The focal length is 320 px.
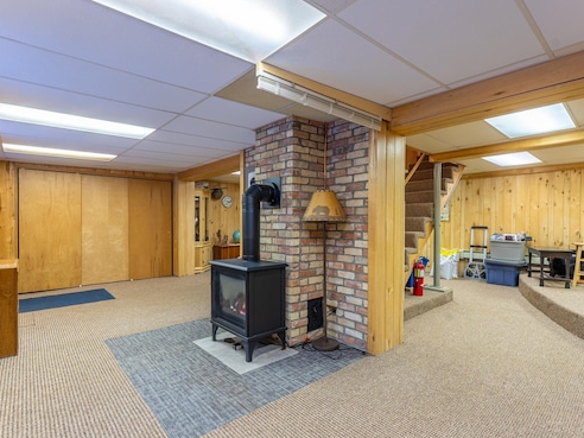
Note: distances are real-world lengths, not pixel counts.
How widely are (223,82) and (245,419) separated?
7.96ft

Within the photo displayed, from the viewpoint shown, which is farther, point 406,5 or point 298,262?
point 298,262

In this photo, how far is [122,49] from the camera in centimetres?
203

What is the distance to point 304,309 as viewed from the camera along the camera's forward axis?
10.8 feet

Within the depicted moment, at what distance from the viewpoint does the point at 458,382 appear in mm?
2490

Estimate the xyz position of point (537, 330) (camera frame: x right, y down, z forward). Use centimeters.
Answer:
(291, 133, 362)

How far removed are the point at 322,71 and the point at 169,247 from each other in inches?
245

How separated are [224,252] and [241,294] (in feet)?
17.4

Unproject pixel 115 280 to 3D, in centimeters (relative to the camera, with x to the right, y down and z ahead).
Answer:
(-360, 128, 671)

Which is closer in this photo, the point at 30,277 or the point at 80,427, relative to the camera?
the point at 80,427

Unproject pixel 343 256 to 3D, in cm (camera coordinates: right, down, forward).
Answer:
(55, 40, 330)

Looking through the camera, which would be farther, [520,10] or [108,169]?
[108,169]

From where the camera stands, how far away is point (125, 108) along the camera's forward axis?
3.12m

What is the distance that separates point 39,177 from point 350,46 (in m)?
6.31

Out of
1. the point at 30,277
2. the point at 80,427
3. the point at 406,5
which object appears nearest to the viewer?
the point at 406,5

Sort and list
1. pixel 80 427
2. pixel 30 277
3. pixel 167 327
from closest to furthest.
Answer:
pixel 80 427
pixel 167 327
pixel 30 277

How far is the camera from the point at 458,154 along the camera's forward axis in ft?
16.1

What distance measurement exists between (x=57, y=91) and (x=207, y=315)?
3003 mm

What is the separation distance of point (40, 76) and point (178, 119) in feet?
3.90

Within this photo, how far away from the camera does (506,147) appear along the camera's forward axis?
4.39m

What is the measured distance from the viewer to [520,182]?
664cm

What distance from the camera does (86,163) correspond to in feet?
19.6

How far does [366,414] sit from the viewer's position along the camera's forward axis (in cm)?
210
